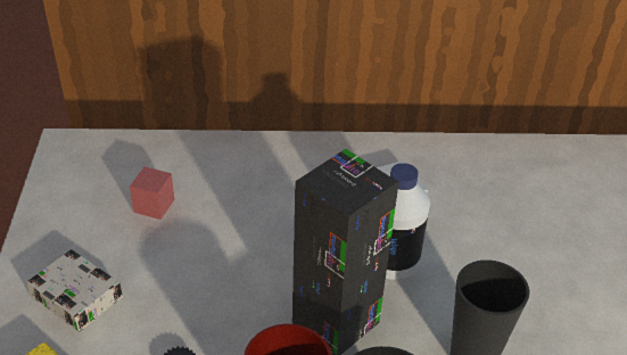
From this vantage point, how far off is the box near (341,248)?
Options: 30.0 inches | 57.4 inches
30.0 inches
From this vantage point, how far off is the point at (468,22)?
Options: 48.1 inches | 31.6 inches
48.1 inches
From this vantage point, how far off is the block near (151,192)?
Options: 39.0 inches | 17.5 inches | 26.1 inches | 11.7 inches
39.0 inches
